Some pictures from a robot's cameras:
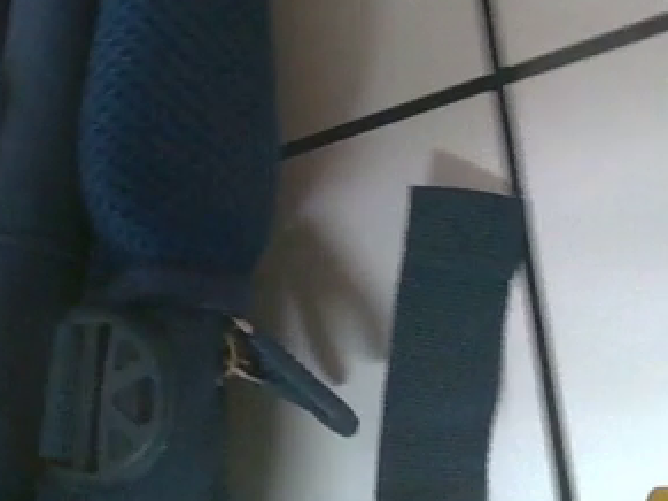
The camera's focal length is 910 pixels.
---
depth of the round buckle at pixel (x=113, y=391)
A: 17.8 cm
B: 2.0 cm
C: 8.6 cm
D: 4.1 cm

A: 17.8 cm

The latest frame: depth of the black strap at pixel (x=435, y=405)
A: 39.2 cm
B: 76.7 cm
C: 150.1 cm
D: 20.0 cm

D: 20.0 cm

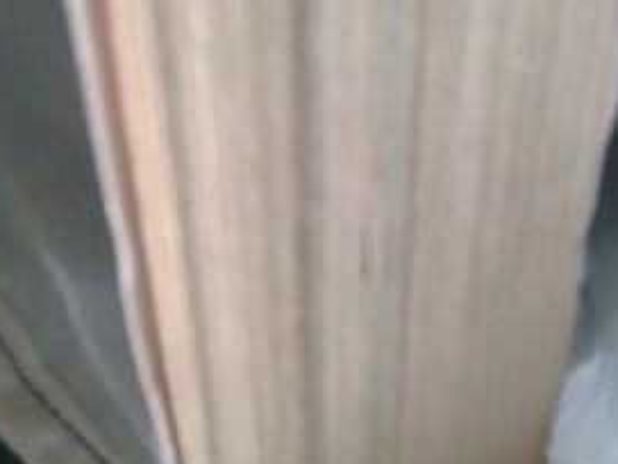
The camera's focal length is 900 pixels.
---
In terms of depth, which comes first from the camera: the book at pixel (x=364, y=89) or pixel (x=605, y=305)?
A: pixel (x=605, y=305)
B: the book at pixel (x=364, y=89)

B: the book at pixel (x=364, y=89)

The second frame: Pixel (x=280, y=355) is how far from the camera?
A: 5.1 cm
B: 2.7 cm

A: 5.1 cm

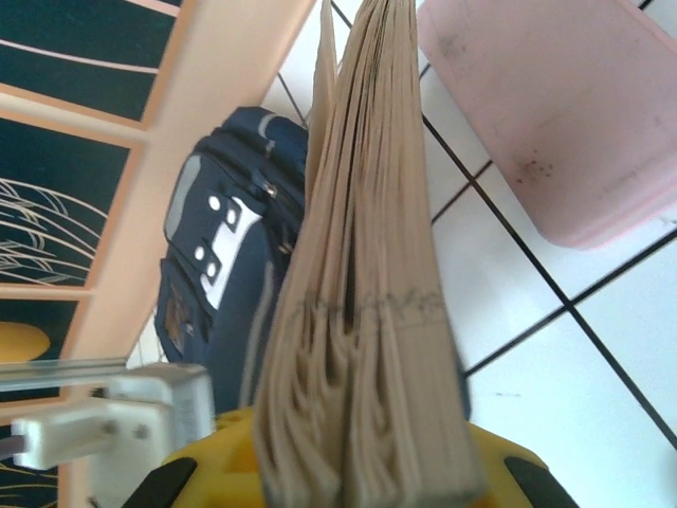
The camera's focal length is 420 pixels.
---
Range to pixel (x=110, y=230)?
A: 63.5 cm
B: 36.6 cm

A: 63.5 cm

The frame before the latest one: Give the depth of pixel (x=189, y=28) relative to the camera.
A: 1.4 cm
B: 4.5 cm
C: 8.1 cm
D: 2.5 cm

B: 4.5 cm

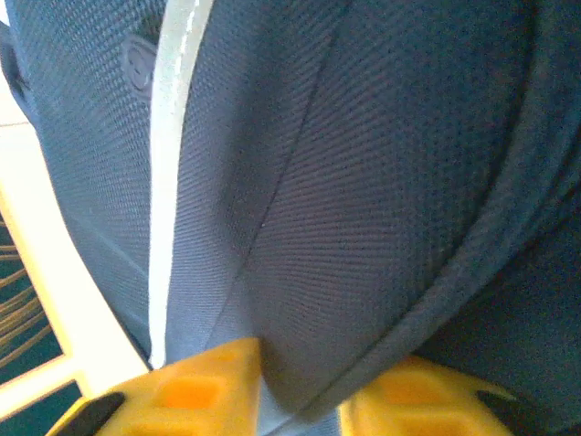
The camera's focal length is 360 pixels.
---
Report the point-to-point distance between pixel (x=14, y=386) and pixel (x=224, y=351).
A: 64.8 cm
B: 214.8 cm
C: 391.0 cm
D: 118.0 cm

A: 64.8 cm

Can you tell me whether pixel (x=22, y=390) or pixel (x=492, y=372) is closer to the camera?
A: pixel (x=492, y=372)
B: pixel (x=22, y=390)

A: pixel (x=492, y=372)

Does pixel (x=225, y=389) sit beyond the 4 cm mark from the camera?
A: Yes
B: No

A: Yes

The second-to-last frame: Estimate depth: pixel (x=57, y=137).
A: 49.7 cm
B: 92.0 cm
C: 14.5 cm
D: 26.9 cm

A: 49.7 cm

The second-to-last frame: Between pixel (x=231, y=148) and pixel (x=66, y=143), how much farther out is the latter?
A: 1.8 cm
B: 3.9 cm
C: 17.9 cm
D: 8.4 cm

D: 8.4 cm

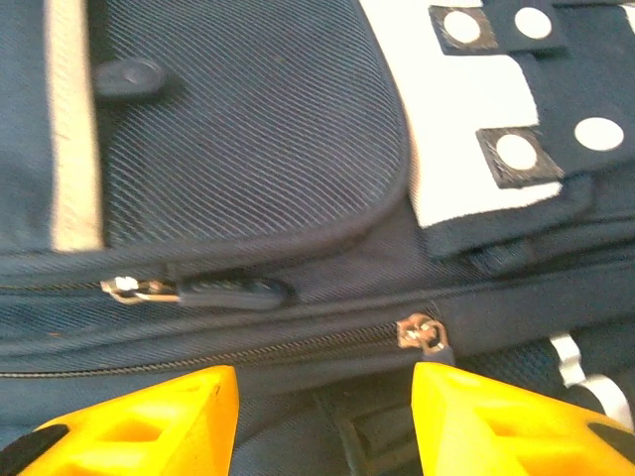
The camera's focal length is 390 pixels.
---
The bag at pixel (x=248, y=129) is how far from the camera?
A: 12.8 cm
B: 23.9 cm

A: 12.8 cm

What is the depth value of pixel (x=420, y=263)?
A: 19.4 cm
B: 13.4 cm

B: 13.4 cm

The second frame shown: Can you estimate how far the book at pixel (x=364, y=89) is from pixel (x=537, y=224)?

1.2 cm

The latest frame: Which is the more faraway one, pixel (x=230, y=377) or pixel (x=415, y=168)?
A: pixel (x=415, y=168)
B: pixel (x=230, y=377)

A: pixel (x=415, y=168)

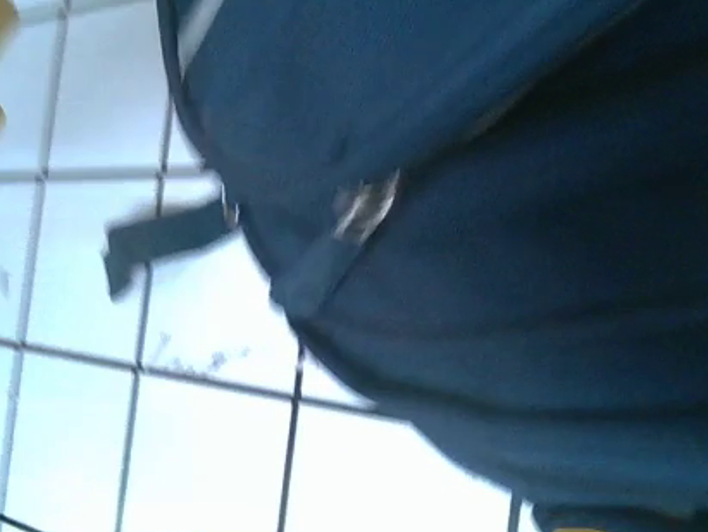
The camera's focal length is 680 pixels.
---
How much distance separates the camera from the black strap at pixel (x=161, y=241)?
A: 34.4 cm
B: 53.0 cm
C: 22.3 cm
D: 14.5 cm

A: 34.4 cm

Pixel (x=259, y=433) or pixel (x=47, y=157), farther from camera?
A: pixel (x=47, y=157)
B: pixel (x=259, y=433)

A: pixel (x=47, y=157)

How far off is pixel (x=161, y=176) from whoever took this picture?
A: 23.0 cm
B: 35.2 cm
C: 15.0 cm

B: 35.2 cm

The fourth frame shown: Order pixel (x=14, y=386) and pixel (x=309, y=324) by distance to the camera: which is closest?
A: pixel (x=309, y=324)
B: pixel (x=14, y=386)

A: pixel (x=309, y=324)

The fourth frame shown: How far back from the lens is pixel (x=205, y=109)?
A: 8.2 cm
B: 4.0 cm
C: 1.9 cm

A: 8.2 cm

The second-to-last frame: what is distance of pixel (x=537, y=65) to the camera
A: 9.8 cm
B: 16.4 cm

B: 16.4 cm

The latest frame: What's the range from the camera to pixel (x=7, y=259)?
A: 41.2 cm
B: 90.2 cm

A: 41.2 cm

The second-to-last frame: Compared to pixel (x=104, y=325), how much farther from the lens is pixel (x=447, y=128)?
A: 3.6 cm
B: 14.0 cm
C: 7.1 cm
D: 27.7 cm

A: 3.6 cm

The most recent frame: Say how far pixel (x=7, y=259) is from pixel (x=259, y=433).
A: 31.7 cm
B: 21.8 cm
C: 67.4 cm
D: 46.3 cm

B: 21.8 cm

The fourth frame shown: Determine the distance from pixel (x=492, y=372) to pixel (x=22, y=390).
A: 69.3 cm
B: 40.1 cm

A: 69.3 cm

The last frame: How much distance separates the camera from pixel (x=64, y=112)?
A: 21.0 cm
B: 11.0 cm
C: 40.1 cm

C: 40.1 cm

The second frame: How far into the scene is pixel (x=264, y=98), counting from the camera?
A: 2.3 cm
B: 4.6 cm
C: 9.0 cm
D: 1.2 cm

B: 4.6 cm

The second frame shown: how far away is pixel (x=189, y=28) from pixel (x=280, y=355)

1.9 cm

